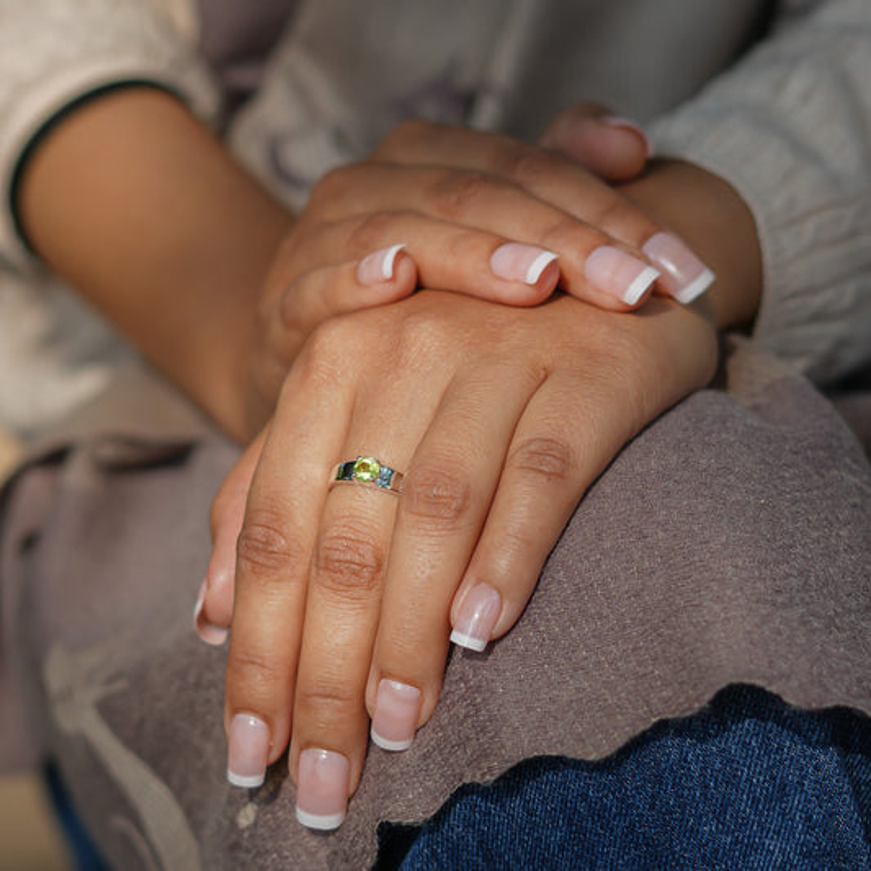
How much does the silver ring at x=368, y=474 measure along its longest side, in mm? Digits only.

18

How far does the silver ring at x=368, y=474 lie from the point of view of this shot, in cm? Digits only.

35

